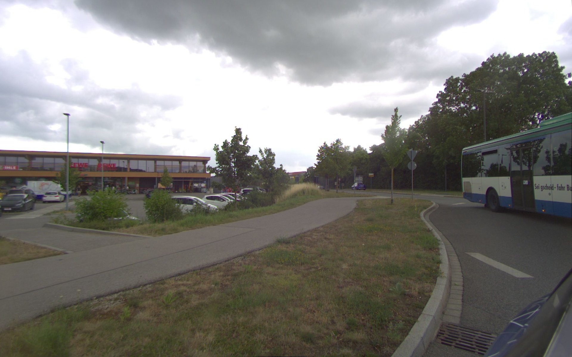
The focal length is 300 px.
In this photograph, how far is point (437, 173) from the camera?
4595 cm

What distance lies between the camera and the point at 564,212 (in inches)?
336

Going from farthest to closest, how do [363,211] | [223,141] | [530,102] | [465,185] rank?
[530,102], [223,141], [465,185], [363,211]

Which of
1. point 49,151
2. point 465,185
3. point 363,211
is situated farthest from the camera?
point 49,151

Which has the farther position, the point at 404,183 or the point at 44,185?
the point at 404,183

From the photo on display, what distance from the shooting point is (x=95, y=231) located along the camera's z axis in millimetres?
8846

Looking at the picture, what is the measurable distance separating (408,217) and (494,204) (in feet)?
18.1

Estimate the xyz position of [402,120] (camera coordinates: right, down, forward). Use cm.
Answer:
(679, -295, 1673)

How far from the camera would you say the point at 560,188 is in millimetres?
8612

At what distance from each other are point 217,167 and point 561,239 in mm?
17797

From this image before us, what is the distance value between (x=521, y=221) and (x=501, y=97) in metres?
29.7

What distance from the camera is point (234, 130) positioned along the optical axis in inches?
790

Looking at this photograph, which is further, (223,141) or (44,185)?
(44,185)

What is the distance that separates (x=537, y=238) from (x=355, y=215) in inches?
209

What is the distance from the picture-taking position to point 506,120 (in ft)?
111

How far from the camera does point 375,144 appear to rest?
69.6 metres

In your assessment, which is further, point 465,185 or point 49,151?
point 49,151

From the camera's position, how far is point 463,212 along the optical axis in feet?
40.0

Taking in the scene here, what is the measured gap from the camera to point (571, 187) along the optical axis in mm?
8223

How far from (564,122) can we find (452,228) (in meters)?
4.30

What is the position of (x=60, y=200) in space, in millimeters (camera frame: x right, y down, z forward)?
(-28661, 3123, 38189)

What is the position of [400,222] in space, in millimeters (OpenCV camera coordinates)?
(3574, 1382, 8919)

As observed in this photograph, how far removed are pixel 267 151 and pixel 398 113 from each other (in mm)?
20243
